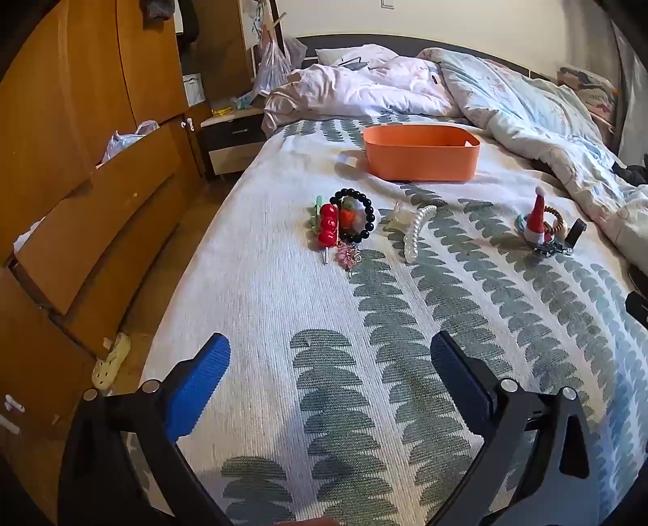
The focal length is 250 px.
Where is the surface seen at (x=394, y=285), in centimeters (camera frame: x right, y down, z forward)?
(6.5, 2.0, 22.8)

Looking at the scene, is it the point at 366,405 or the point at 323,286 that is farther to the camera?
the point at 323,286

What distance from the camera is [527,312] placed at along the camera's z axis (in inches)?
6.97

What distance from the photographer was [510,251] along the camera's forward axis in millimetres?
236

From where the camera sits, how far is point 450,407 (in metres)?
0.140

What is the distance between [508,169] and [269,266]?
0.524 metres

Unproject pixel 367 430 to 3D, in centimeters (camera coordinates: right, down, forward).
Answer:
(2.8, 10.9, 13.5)

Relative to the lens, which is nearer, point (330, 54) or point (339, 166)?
point (339, 166)

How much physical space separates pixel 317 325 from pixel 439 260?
0.147 metres

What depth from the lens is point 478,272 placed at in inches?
8.91

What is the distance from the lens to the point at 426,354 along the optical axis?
0.174 m

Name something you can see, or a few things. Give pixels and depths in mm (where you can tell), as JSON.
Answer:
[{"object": "orange bin", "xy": [421, 155], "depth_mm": 331}, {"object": "rumpled duvet", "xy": [506, 105], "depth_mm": 684}, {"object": "red bead stick", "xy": [327, 230], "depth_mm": 259}, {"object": "pink charm", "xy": [348, 256], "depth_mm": 253}, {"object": "black bead bracelet", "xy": [357, 216]}, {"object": "leaf-patterned bedspread", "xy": [263, 308], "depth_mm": 211}]

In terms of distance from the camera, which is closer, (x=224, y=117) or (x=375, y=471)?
(x=375, y=471)

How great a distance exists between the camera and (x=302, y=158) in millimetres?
460

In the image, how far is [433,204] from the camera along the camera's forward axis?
310mm

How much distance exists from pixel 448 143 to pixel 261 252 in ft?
1.377

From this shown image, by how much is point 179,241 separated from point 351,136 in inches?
36.26

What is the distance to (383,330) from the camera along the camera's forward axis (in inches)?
7.60
